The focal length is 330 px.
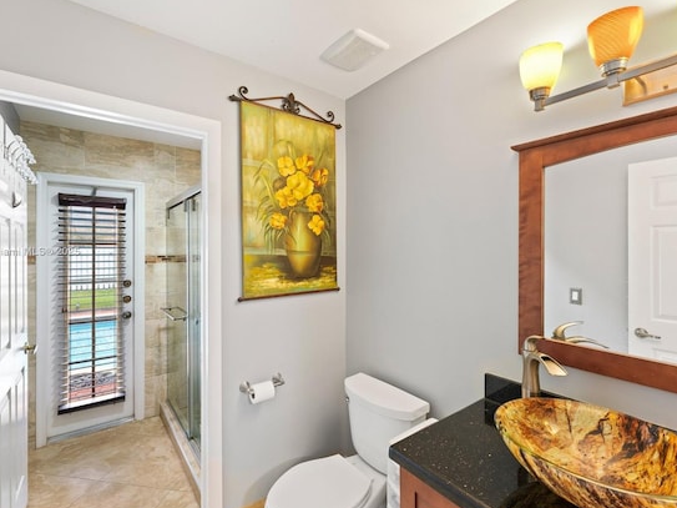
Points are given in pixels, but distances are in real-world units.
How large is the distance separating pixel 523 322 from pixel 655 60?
89 cm

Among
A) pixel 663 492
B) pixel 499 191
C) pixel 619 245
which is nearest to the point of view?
pixel 663 492

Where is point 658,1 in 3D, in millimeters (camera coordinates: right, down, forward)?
(926, -732, 1022)

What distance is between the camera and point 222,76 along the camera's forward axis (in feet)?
5.29

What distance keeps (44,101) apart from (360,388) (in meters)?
1.84

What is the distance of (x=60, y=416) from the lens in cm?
239

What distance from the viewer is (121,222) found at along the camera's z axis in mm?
2599

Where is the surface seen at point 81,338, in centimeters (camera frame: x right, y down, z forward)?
(-201, 66, 248)

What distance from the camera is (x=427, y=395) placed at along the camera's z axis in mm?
1650

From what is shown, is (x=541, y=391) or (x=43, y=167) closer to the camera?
(x=541, y=391)

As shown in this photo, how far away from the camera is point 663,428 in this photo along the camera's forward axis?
94 cm

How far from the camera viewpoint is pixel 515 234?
52.4 inches

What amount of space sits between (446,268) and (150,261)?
7.80 ft

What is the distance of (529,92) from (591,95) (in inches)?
7.1

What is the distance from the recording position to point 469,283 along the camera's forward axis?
1.48m

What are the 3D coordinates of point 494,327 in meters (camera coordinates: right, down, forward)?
(0.63, 0.30, 1.40)

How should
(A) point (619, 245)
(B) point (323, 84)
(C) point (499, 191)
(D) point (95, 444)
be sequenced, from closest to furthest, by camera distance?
(A) point (619, 245) → (C) point (499, 191) → (B) point (323, 84) → (D) point (95, 444)

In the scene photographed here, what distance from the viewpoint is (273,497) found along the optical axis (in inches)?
56.1

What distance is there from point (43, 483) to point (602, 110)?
3375mm

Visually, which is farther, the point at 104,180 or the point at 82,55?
the point at 104,180

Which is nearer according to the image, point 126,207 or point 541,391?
point 541,391

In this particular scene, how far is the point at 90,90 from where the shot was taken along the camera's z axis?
1257mm

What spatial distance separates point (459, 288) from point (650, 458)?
0.76 meters
